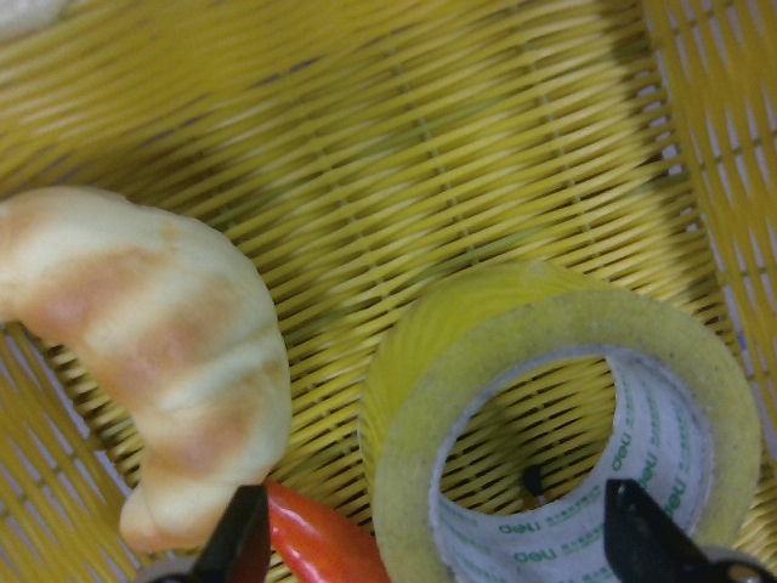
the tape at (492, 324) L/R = Right.
